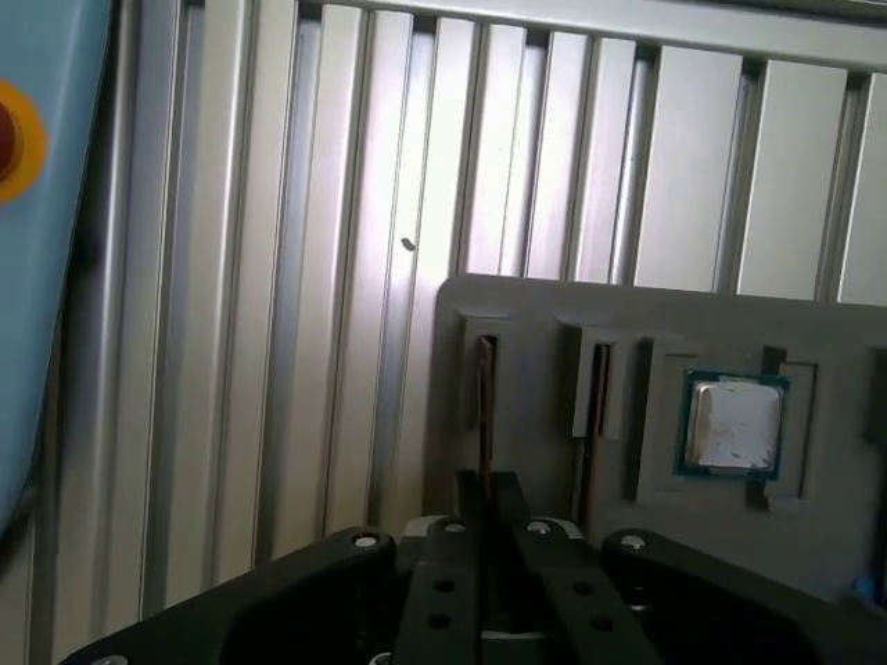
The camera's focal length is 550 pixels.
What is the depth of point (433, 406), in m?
0.198
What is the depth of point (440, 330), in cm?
19.5
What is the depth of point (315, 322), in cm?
19.6
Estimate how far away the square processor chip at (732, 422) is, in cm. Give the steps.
Physical size ≈ 3.5 cm
Opposite edges: (729, 476), (736, 375)
Size in pixels = √((736 − 729)² + (476 − 375)²) = 101 px
Depth = focal length × physical size / size in pixels = 550 × 3.5 / 101 = 19.1 cm
